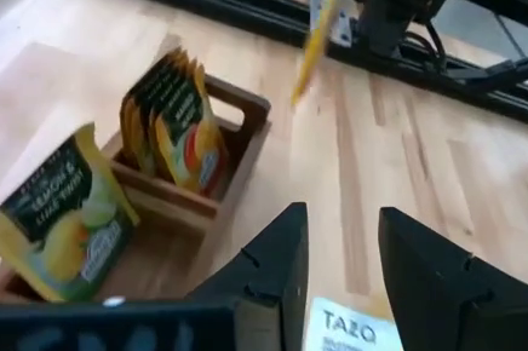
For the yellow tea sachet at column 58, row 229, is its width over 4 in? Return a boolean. False
